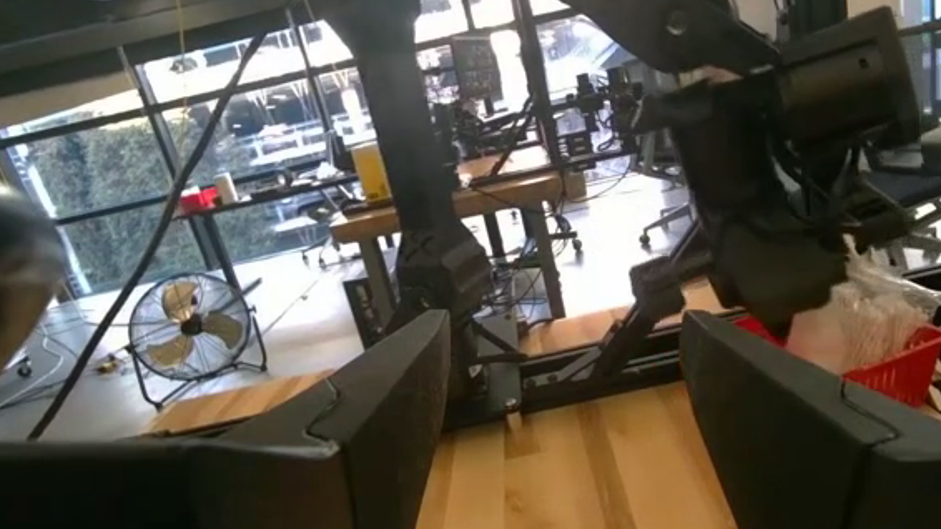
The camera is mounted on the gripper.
Where does the red basket at (900, 376) sit laterally compared with the fingertips? Roughly is fine.

25 cm to the right to line up with the red basket at (900, 376).

How far past the fingertips, in the pointing direction, is the red basket at (900, 376)? Roughly is fine.

23 cm forward.

Is it an upward or downward move in the gripper's image to point at the red basket at (900, 376)?

Should be down.

